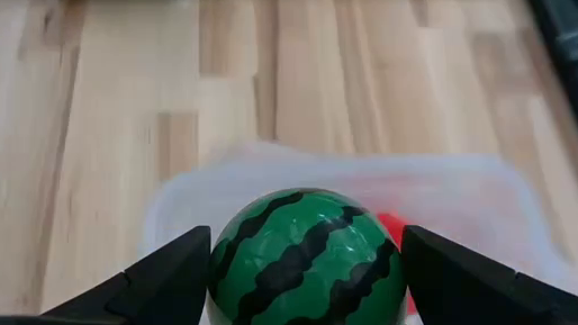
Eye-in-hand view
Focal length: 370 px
[request] From the camera, how far is pixel (370,219) in centimetres? Number only.
[reply] 10.3
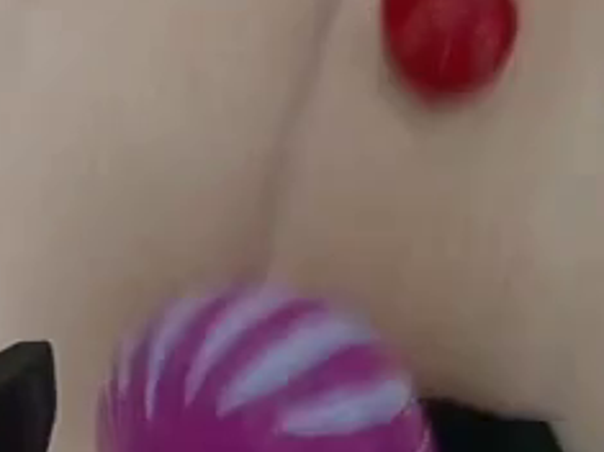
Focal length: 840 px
[request] From the camera, how far is pixel (178,234) in centimetres? Number only.
[reply] 15.4
